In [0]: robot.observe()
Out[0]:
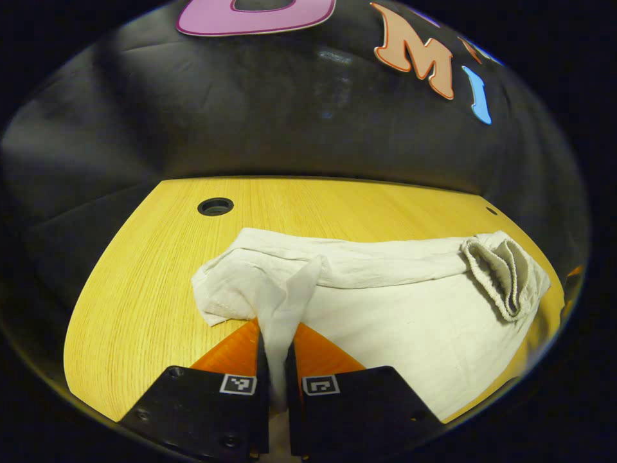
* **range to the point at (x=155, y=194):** 28.1cm
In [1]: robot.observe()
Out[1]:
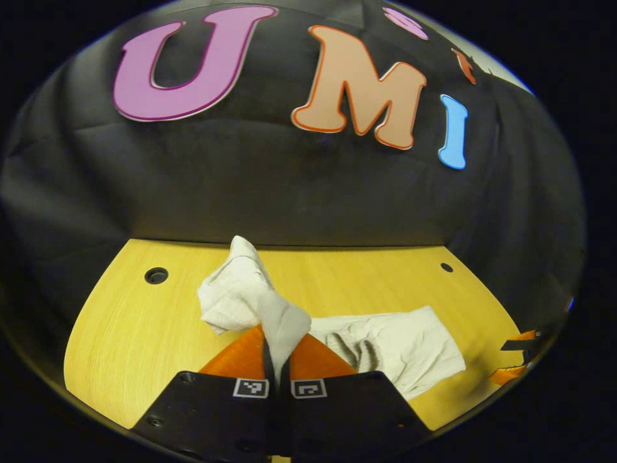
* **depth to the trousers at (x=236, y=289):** 16.1cm
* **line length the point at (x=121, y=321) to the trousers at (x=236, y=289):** 28.3cm
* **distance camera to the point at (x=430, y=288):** 46.9cm
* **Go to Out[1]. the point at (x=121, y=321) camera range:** 20.7cm
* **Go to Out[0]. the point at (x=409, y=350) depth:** 12.9cm
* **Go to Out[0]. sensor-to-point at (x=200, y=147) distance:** 30.5cm
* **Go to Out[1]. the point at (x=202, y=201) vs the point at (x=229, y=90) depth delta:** 12.6cm
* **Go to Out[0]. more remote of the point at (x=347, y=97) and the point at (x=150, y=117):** the point at (x=347, y=97)
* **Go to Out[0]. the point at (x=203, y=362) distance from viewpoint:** 7.2cm
